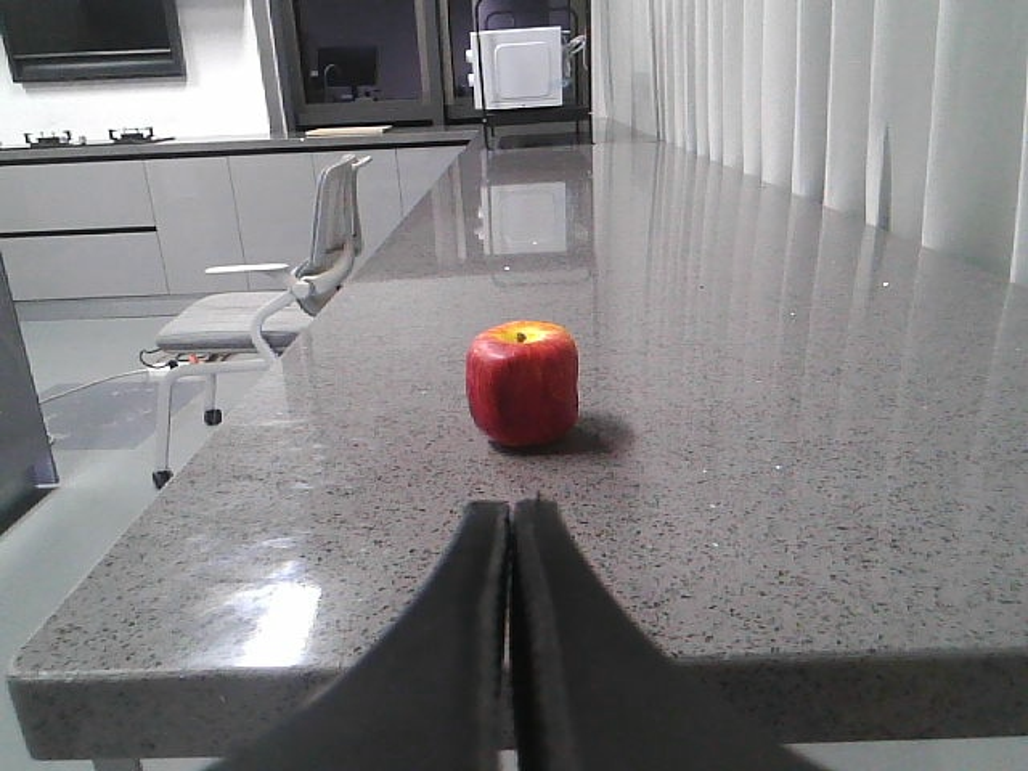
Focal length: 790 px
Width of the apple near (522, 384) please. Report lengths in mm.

Just about 62 millimeters.

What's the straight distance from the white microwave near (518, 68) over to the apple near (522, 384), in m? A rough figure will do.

About 2.39 meters.

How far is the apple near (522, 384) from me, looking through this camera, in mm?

Depth: 432 millimeters.

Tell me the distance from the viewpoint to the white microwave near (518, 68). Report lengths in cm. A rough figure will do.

I'd say 262 centimeters.

